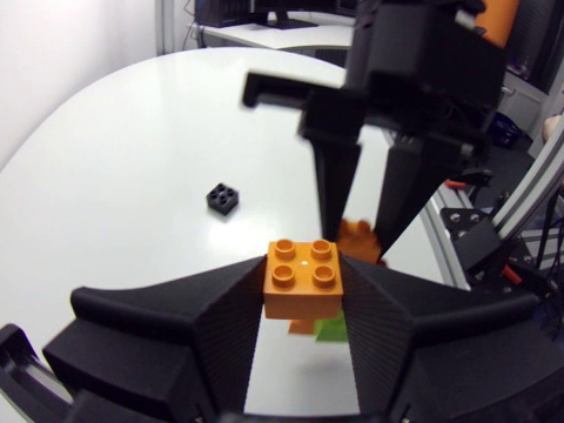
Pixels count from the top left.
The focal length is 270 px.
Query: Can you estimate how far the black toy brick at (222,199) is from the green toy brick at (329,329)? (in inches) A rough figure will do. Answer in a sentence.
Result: My estimate is 9in.
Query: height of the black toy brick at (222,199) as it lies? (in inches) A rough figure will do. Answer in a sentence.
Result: It's 1in tall.
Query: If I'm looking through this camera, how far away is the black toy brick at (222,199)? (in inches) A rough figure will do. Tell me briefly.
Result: Roughly 13in.
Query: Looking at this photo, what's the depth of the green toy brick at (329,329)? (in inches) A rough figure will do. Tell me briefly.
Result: About 6in from the camera.
